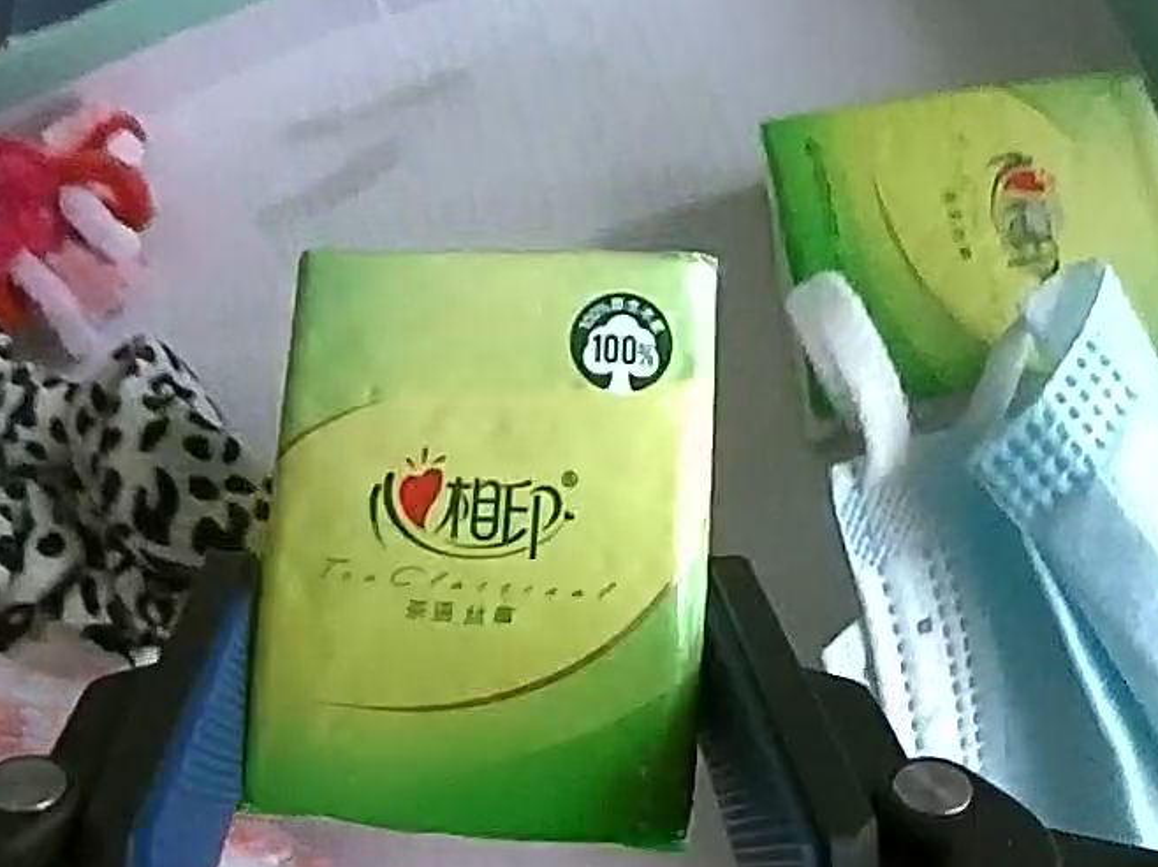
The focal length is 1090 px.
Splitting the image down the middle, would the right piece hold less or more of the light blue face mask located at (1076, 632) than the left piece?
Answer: more
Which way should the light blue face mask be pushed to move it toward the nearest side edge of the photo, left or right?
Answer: right
